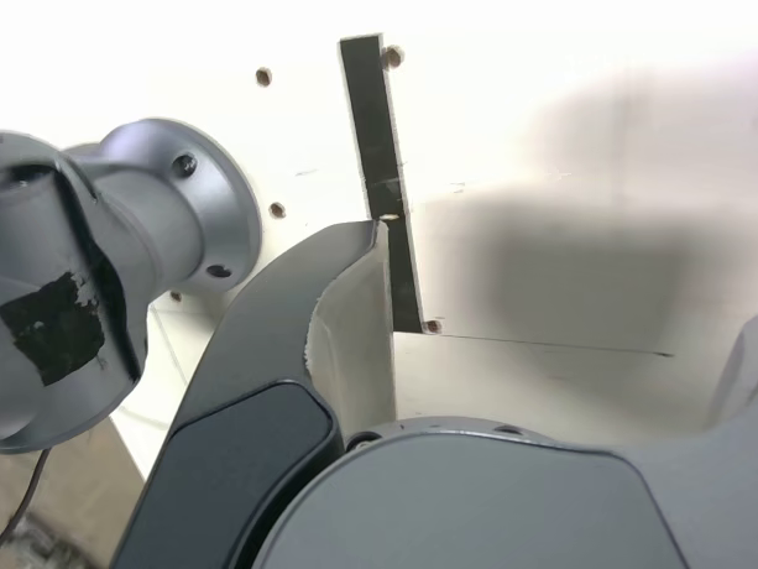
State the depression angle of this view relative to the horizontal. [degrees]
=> Approximately 54°.
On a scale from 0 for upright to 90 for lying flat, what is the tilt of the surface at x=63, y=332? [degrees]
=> Approximately 2°.
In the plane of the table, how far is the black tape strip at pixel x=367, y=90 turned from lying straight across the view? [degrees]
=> Approximately 79°.
